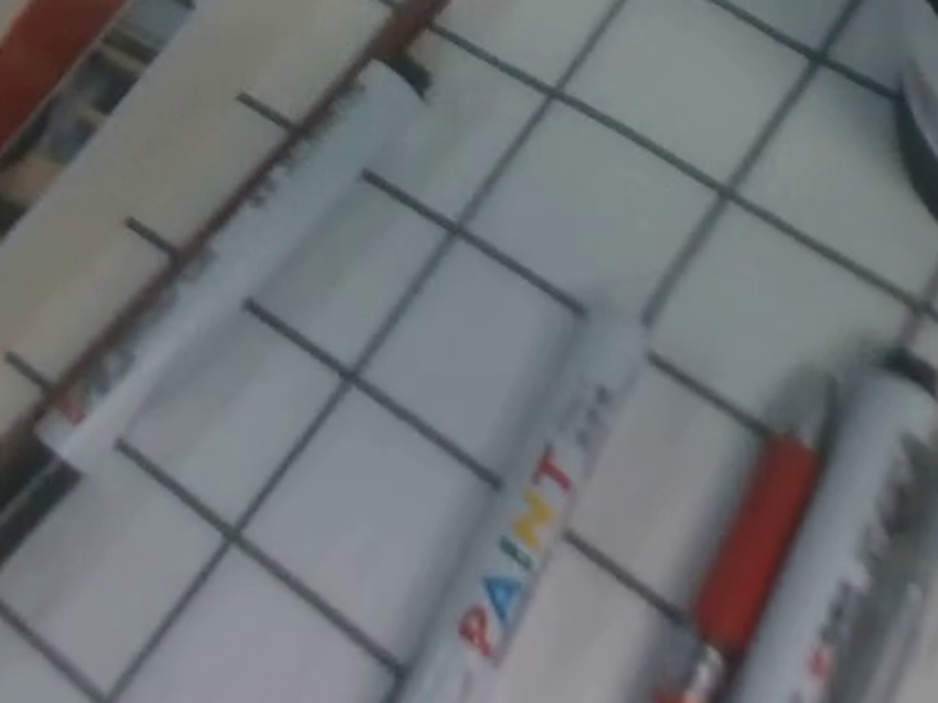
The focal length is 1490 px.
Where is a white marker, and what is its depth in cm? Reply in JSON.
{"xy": [894, 409], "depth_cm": 29.4}
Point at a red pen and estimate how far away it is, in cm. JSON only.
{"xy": [733, 595], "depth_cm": 28.6}
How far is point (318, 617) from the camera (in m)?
0.31
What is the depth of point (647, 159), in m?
0.34
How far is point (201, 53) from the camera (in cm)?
34.0
